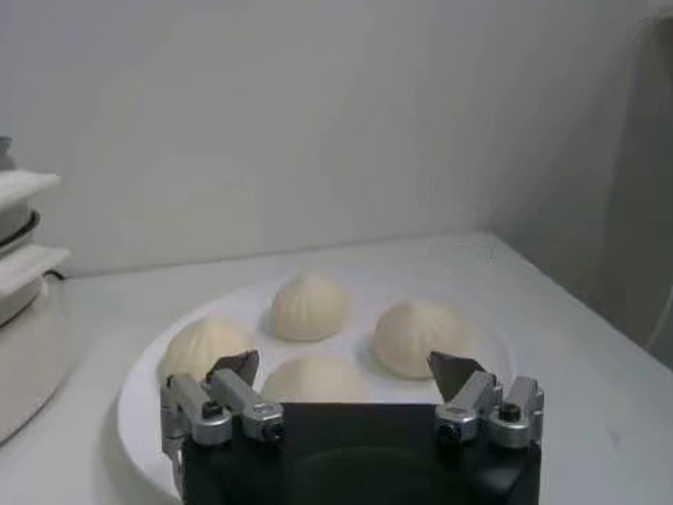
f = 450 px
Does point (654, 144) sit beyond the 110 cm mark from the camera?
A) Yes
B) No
B
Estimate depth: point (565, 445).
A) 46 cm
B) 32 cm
B
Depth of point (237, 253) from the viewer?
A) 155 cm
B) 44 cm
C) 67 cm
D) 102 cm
C
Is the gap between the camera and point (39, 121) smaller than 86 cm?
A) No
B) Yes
B
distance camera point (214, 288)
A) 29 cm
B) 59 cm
B
